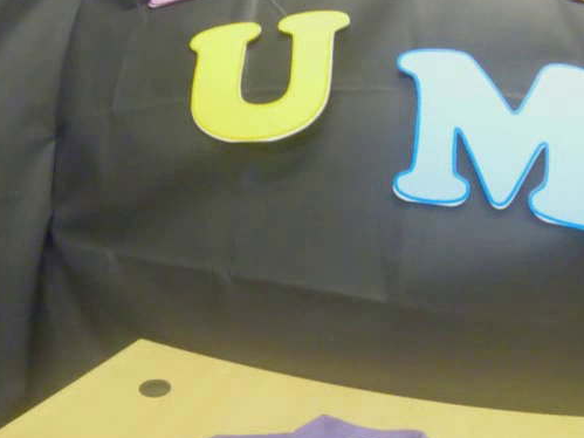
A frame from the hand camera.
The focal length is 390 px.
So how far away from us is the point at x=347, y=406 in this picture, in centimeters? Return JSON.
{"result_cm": 51}

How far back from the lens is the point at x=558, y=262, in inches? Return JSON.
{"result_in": 18}

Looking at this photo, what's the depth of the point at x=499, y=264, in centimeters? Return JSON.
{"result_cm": 49}

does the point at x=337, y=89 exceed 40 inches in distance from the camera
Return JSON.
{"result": false}

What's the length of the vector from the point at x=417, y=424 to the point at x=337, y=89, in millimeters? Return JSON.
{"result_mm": 613}

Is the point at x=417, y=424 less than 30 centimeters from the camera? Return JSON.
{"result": false}

